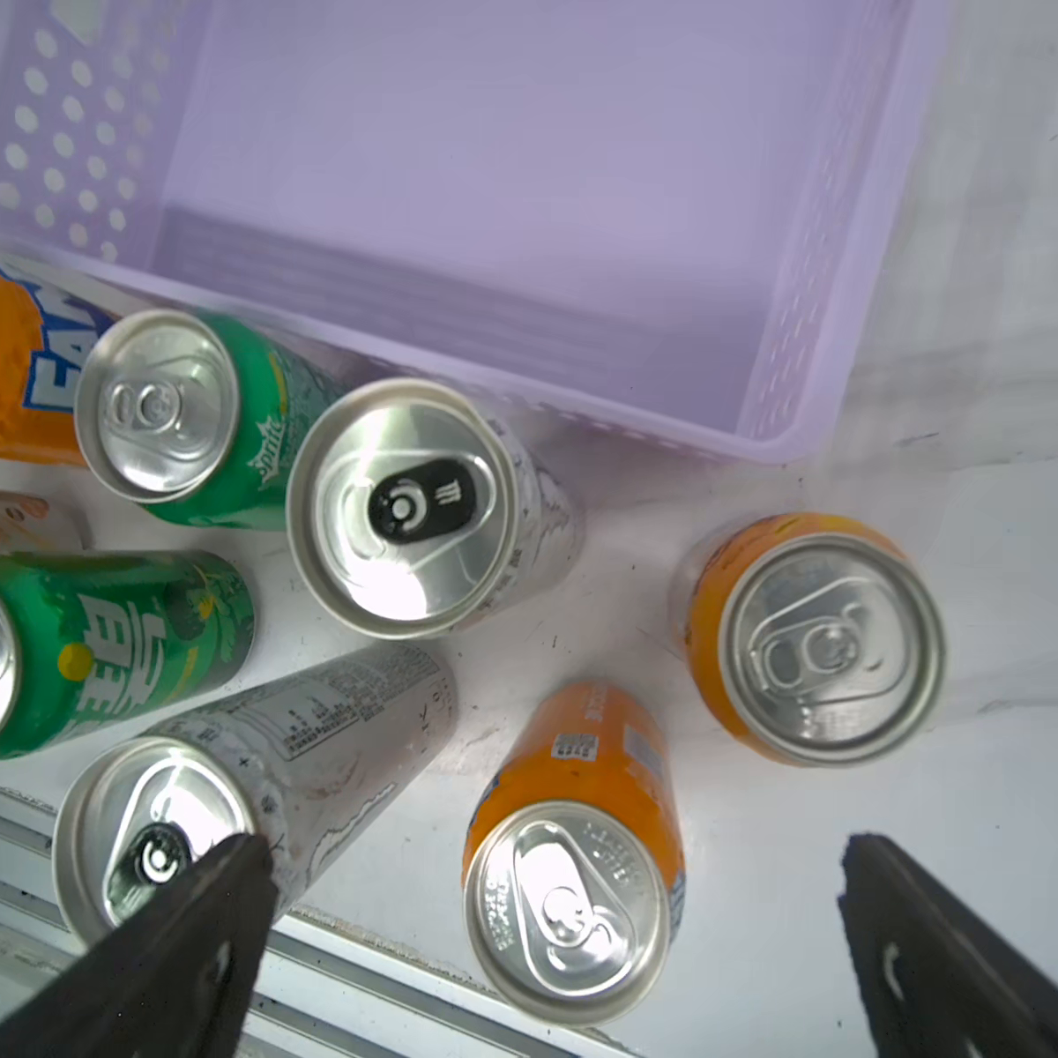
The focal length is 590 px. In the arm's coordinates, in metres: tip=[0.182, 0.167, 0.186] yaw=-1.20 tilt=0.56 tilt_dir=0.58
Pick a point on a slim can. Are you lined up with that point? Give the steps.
Slim can: pixel (294, 758)
Spot straight below the gripper: (598, 726)
Offset right in the picture ~ -0.075 m
Offset up in the picture ~ -0.001 m
Picture right, in the arm's axes = (cos(yaw), sin(yaw)) = (cos(-1.20), sin(-1.20)) = (0.362, -0.932)
Picture up, in the arm's axes = (-sin(yaw), cos(yaw)) = (0.932, 0.362)
Move = offset right * picture right + offset up * picture up = -0.075 * (0.362, -0.932) + (-0.001) * (0.932, 0.362) = (-0.028, 0.070) m
Goal = tip + move = (0.182, 0.167) + (-0.028, 0.070) = (0.154, 0.237) m
Length of the move = sqrt((-0.028)**2 + 0.070**2) = 0.075 m
Lined up (within 0.02 m)? 0.075 >= 0.02, so no
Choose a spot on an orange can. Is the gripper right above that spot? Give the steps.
Orange can: pixel (570, 853)
Spot straight below the gripper: (598, 726)
Offset right in the picture ~ -0.004 m
Offset up in the picture ~ -0.022 m
Picture right, in the arm's axes = (cos(yaw), sin(yaw)) = (cos(-1.20), sin(-1.20)) = (0.362, -0.932)
Picture up, in the arm's axes = (-sin(yaw), cos(yaw)) = (0.932, 0.362)
Move = offset right * picture right + offset up * picture up = -0.004 * (0.362, -0.932) + (-0.022) * (0.932, 0.362) = (-0.022, -0.004) m
Goal = tip + move = (0.182, 0.167) + (-0.022, -0.004) = (0.160, 0.163) m
Length of the move = sqrt((-0.022)**2 + (-0.004)**2) = 0.022 m
Lined up (within 0.02 m)? 0.022 >= 0.02, so no
